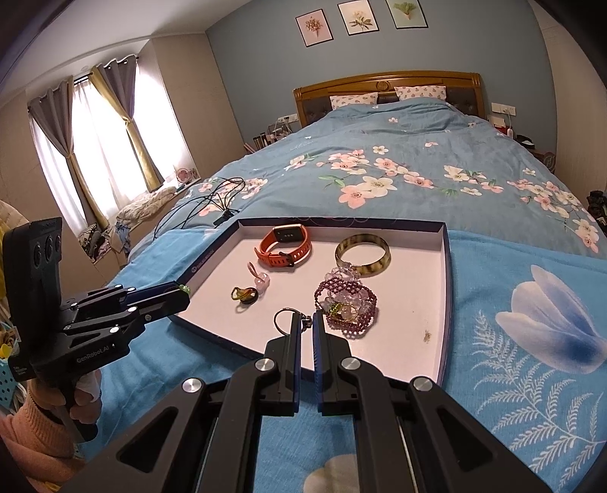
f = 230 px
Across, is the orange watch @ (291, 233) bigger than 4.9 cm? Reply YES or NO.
YES
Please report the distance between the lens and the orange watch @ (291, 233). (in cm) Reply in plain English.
Roughly 30.9 cm from the viewpoint.
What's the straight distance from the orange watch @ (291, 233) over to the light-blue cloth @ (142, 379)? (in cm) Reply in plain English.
That's roughly 26.7 cm.
